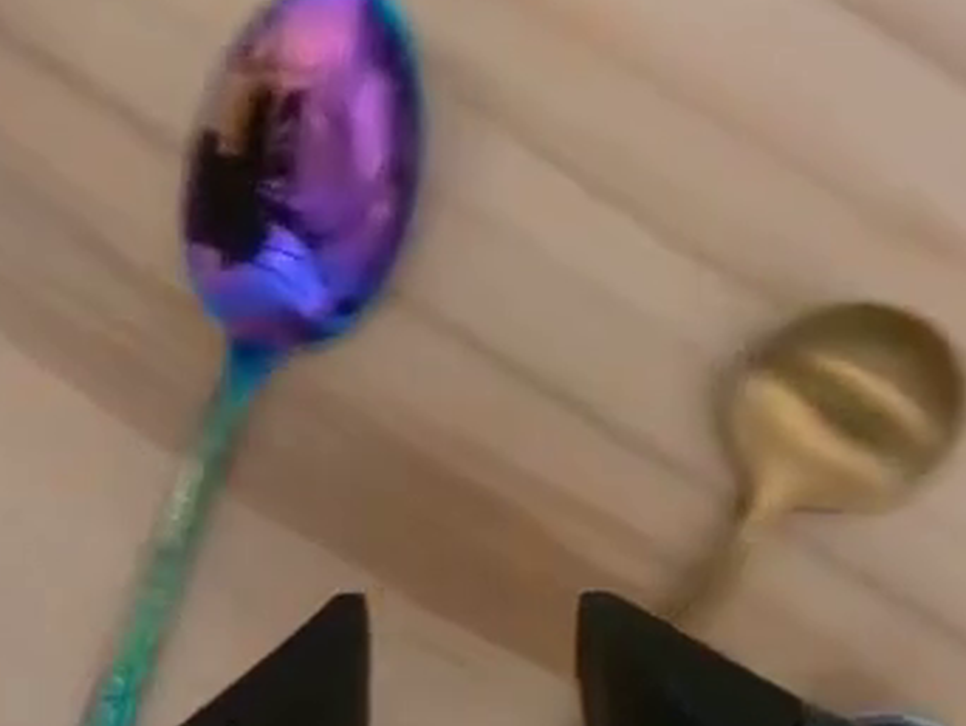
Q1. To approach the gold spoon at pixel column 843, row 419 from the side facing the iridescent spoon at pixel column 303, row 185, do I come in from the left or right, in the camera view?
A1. left

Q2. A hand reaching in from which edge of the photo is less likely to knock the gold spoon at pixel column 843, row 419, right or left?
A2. left

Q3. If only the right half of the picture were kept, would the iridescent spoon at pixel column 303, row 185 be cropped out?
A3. yes

